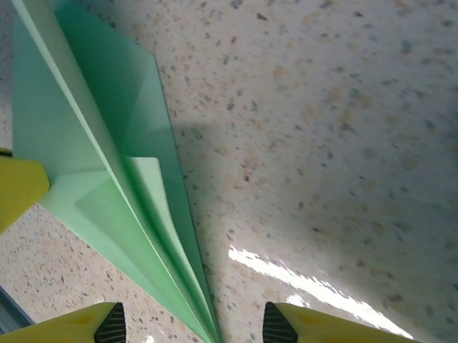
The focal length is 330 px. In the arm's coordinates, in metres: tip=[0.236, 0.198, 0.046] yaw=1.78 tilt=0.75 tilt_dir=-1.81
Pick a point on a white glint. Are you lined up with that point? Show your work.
White glint: at (321, 289)
Going straight down, the gripper lands at: (265, 274)
Offset right in the picture ~ 0.021 m
Offset up in the picture ~ 0.000 m
Picture right, in the arm's axes = (cos(yaw), sin(yaw)) = (cos(1.78), sin(1.78)) = (-0.208, 0.978)
Picture up, in the arm's axes = (-sin(yaw), cos(yaw)) = (-0.978, -0.208)
Move = offset right * picture right + offset up * picture up = 0.021 * (-0.208, 0.978) + 0.000 * (-0.978, -0.208) = (-0.004, 0.021) m
Goal = tip + move = (0.236, 0.198) + (-0.004, 0.021) = (0.232, 0.219) m
Distance to move = sqrt((-0.004)**2 + 0.021**2) = 0.021 m
Lined up (within 0.02 m)? 0.021 >= 0.02, so no
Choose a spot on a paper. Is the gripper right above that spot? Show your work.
Paper: at (91, 120)
Going straight down, the gripper lands at: (265, 274)
Offset right in the picture ~ -0.061 m
Offset up in the picture ~ 0.058 m
Picture right, in the arm's axes = (cos(yaw), sin(yaw)) = (cos(1.78), sin(1.78)) = (-0.208, 0.978)
Picture up, in the arm's axes = (-sin(yaw), cos(yaw)) = (-0.978, -0.208)
Move = offset right * picture right + offset up * picture up = -0.061 * (-0.208, 0.978) + 0.058 * (-0.978, -0.208) = (-0.044, -0.072) m
Goal = tip + move = (0.236, 0.198) + (-0.044, -0.072) = (0.192, 0.126) m
Distance to move = sqrt((-0.044)**2 + (-0.072)**2) = 0.084 m
Lined up (within 0.02 m)? 0.084 >= 0.02, so no
